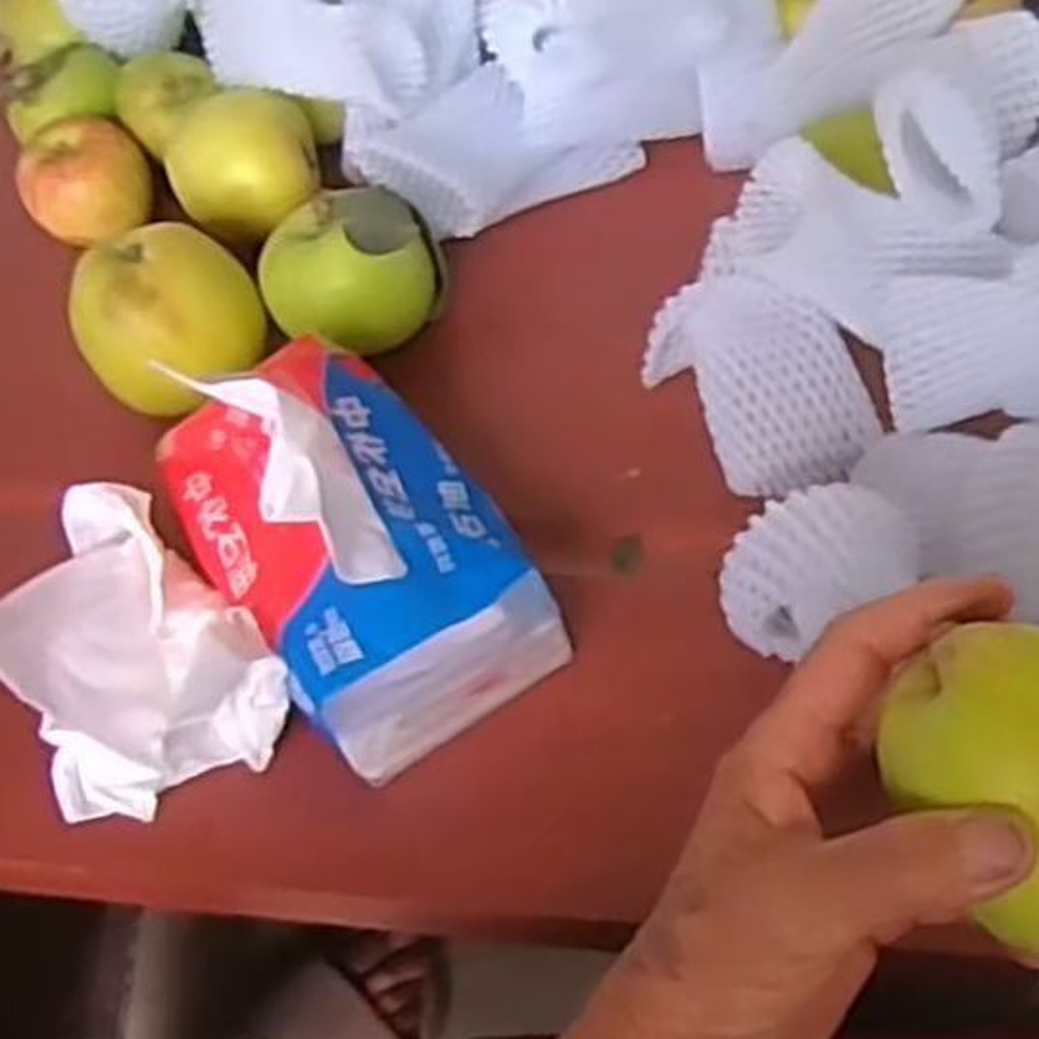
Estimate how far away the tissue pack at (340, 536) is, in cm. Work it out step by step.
Endpoints: (167, 372), (440, 748)
Real size ~ 16.3 cm
Apparent size = sqrt((440 - 167)**2 + (748 - 372)**2) = 465 px
Focal length ~ 1300 px
Depth = focal length * real size / apparent size = 1300 * 16.3 / 465 = 45.6 cm
